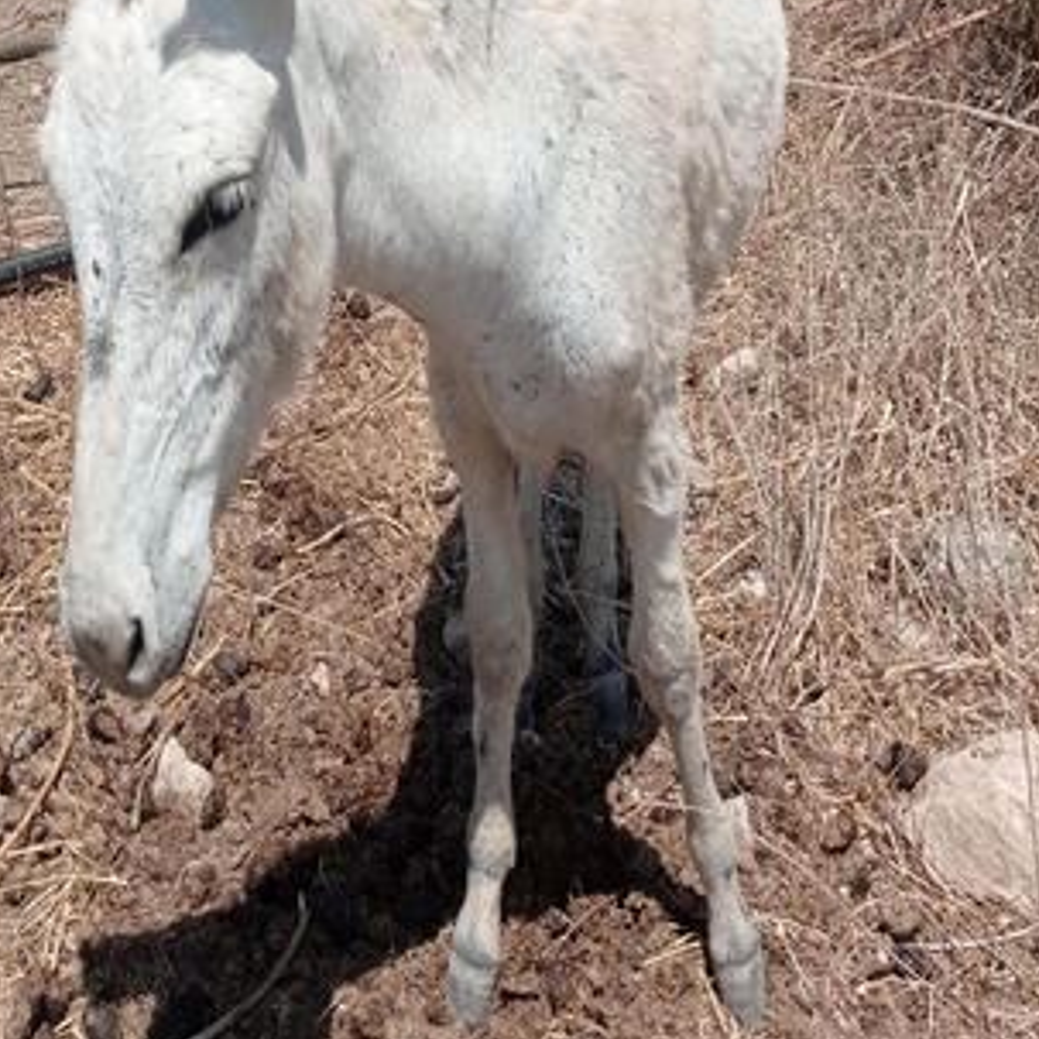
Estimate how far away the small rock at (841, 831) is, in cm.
264.8
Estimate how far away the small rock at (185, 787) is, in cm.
272.5
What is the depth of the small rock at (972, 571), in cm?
298.2
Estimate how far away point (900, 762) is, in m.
2.734
